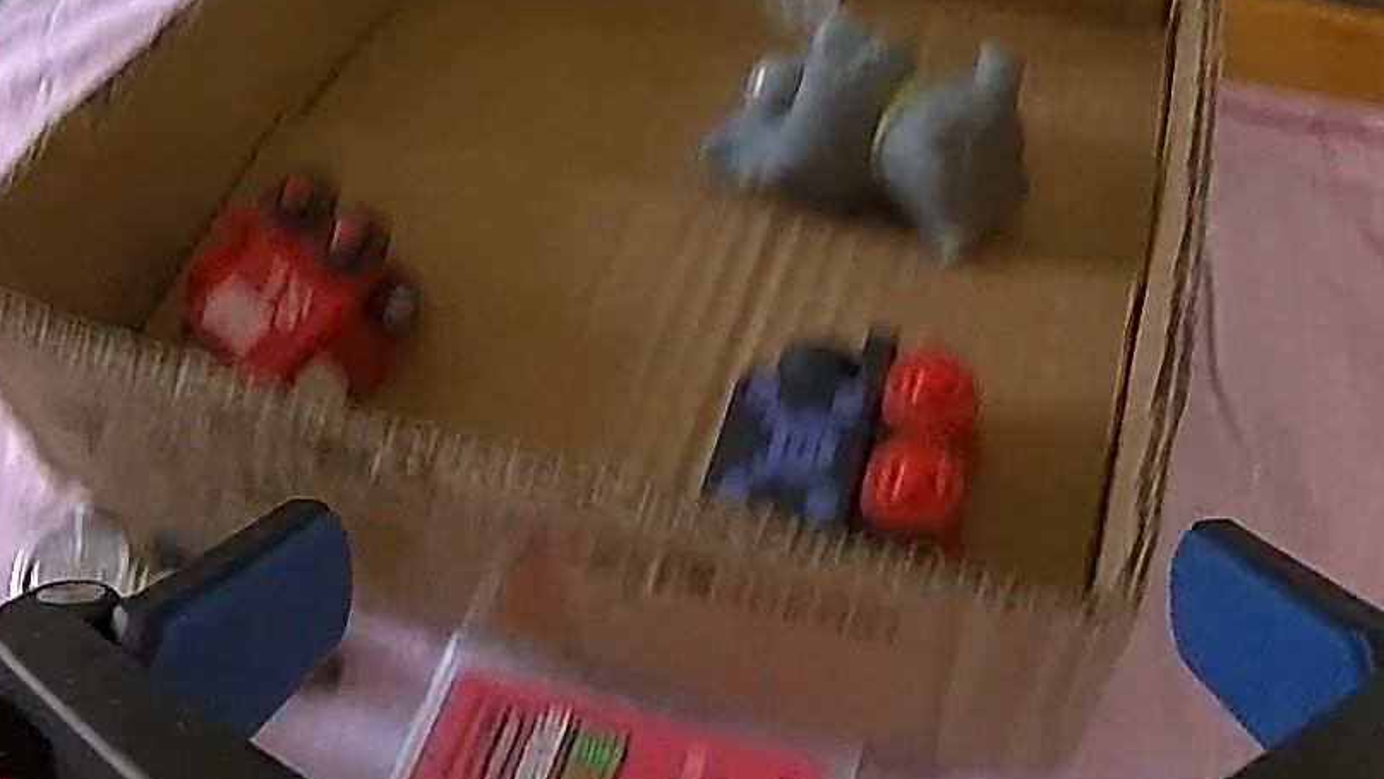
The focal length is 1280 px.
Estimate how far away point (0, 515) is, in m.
0.281
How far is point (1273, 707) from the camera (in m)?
0.106
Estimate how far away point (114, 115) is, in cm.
28.3
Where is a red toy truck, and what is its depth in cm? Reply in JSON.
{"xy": [297, 290], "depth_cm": 27.6}
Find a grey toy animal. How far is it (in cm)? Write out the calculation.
Position in the image: (830, 127)
Opposite edges: (753, 76), (1026, 174)
Size in the image = sqrt((1026 - 753)^2 + (174 - 76)^2) = 290 px
Actual size ≈ 7.1 cm
Depth = focal length * actual size / size in the image = 1280 * 7.1 / 290 = 31.3 cm
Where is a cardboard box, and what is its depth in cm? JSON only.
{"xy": [517, 96], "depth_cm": 36.9}
